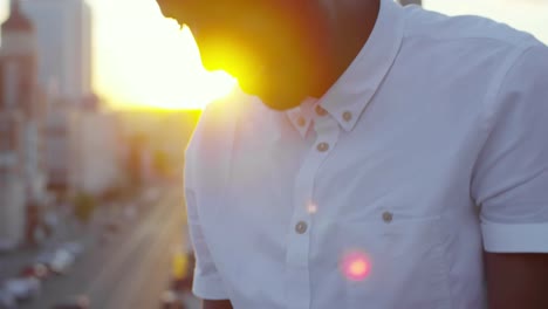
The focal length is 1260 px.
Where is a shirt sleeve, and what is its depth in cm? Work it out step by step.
Position in the image: (196, 231)
Opposite edges: (200, 118), (207, 299)
Size in pixels = √((207 - 200)² + (299 - 118)²) = 181 px
True size ≈ 21.0 cm
Distance = focal length × true size / size in pixels = 1260 × 21.0 / 181 = 146.2 cm
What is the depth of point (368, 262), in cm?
126.0
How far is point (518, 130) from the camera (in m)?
1.21
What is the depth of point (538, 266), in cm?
121.5
